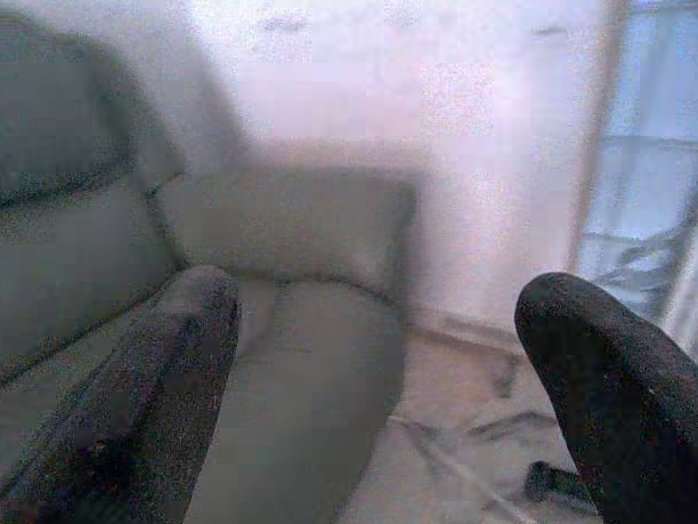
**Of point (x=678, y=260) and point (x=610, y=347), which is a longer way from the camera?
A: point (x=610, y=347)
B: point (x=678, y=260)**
B

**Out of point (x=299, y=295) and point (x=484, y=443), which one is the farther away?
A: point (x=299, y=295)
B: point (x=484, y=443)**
B

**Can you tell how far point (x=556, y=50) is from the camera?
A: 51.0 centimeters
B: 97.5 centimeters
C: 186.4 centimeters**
B

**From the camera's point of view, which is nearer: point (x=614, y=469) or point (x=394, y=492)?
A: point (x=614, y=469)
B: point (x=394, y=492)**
A

